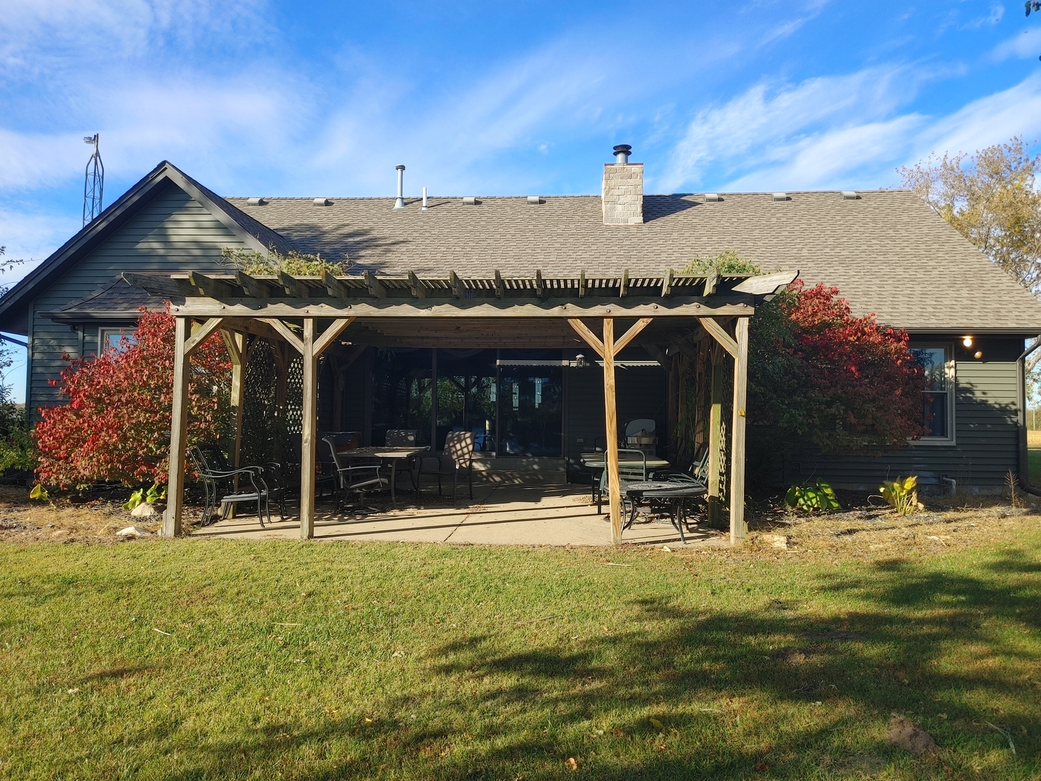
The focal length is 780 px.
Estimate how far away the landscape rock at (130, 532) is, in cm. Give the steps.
Opposite edges: (115, 534), (148, 532)
True size ≈ 35.1 cm
Size in the image = √((148 − 115)² + (534 − 532)²) = 33 px
Distance = focal length × true size ÷ size in the image = 780 × 35.1 ÷ 33 = 829.6 cm
